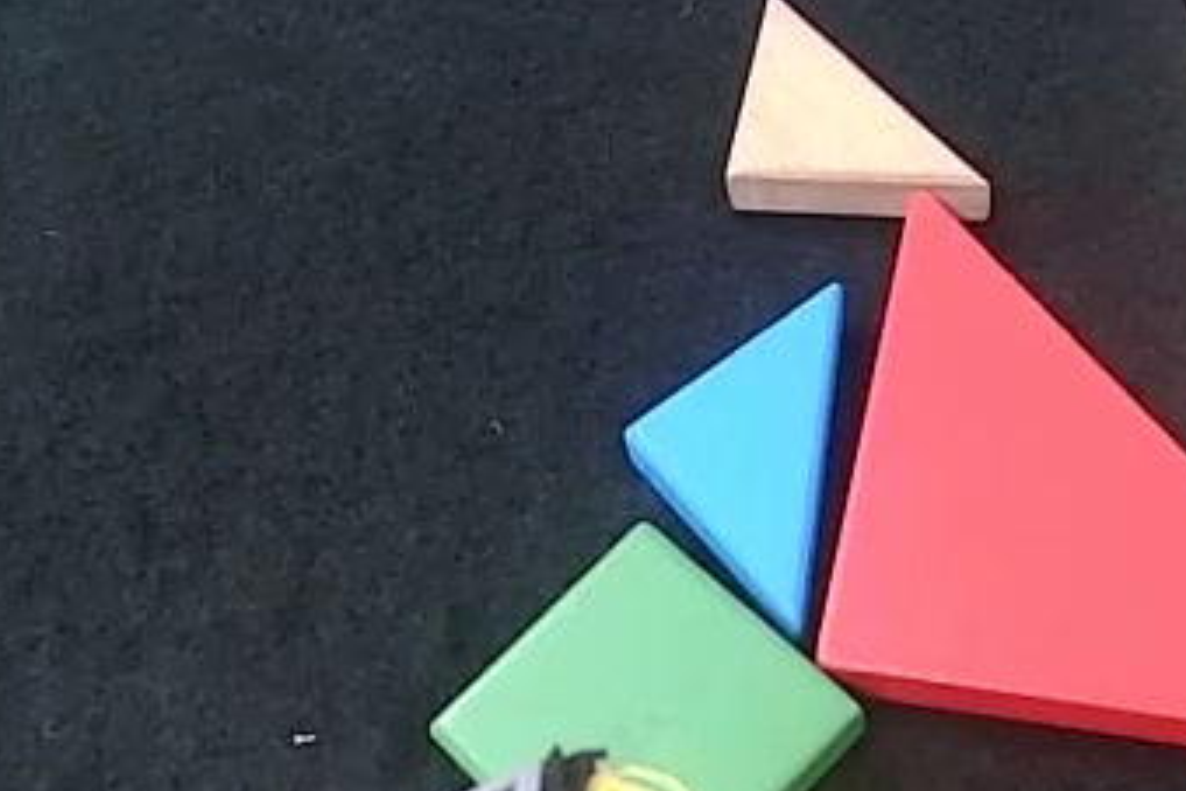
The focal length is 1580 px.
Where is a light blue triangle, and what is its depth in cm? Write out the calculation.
Location: (750, 446)
Edges: (623, 446), (832, 463)
Size in the image = sqrt((832 - 623)^2 + (463 - 446)^2) = 210 px
Physical size ≈ 2.5 cm
Distance from the camera = focal length * physical size / size in the image = 1580 * 2.5 / 210 = 18.8 cm
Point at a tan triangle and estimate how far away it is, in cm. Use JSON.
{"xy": [837, 124], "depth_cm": 20.1}
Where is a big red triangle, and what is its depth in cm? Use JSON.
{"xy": [1082, 537], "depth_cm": 16.9}
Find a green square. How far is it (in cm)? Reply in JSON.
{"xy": [648, 698], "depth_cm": 16.9}
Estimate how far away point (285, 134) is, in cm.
22.6
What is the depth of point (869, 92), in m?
0.203
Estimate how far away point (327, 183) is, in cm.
22.0
